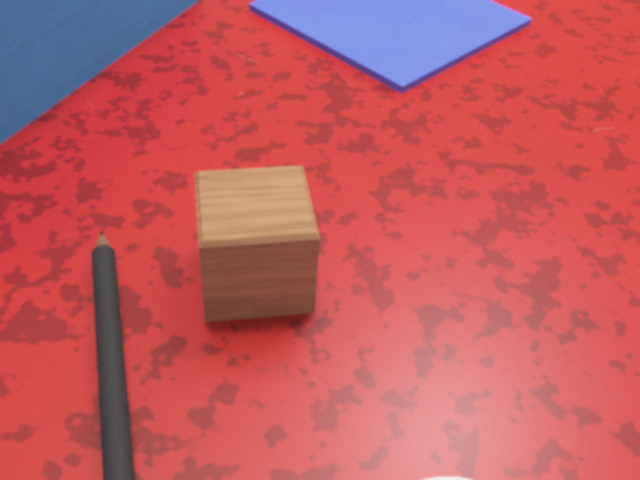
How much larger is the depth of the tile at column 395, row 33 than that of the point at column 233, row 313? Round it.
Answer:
About 0.14 metres
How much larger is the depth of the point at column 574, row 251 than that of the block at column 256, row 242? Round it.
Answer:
About 0.06 metres
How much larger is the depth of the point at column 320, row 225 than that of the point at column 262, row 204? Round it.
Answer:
About 0.05 metres
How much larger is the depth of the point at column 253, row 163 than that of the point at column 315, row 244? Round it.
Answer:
About 0.08 metres
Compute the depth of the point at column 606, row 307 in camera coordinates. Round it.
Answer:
About 0.25 metres
